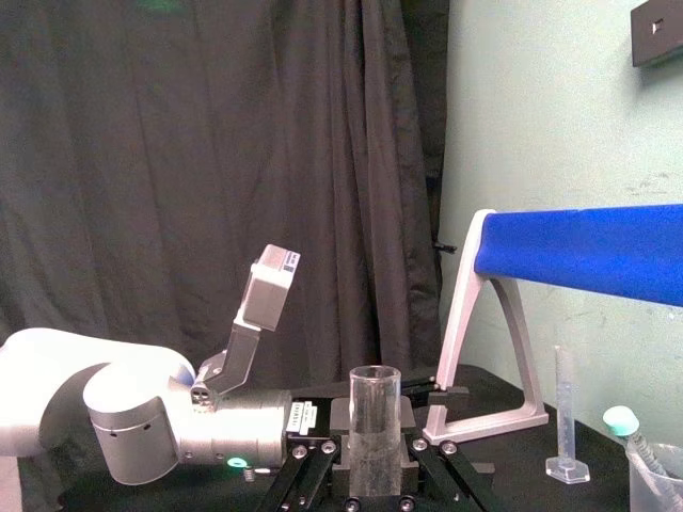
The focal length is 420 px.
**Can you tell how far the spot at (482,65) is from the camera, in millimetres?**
1049 millimetres

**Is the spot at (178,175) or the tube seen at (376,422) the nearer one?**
the tube seen at (376,422)

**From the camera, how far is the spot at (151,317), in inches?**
45.5 inches

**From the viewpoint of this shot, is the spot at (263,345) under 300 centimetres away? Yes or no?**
yes

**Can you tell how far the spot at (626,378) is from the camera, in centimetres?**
76.3 centimetres

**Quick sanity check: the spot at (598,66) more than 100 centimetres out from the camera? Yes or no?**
no

